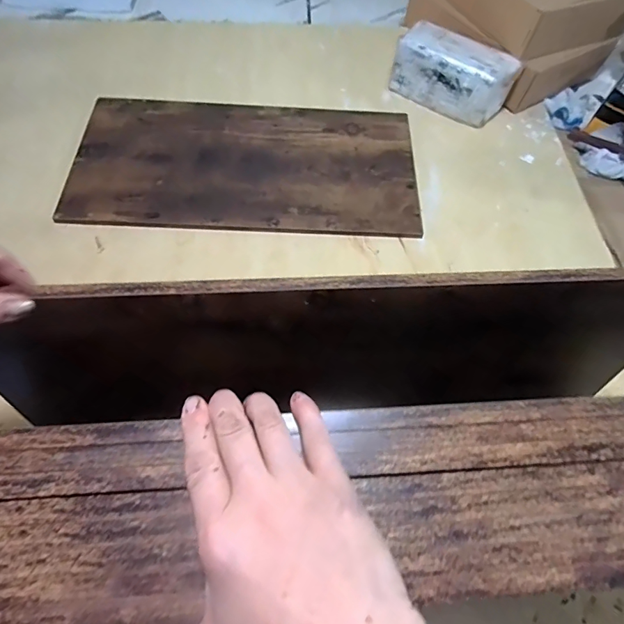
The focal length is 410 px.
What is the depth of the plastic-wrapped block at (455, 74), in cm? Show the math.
Opposite edges: (395, 52), (507, 97)
True span ≈ 22.9 cm
Apparent span = √((507 - 395)² + (97 - 52)²) = 121 px
Distance = focal length · true span / apparent span = 410 · 22.9 / 121 = 77.6 cm
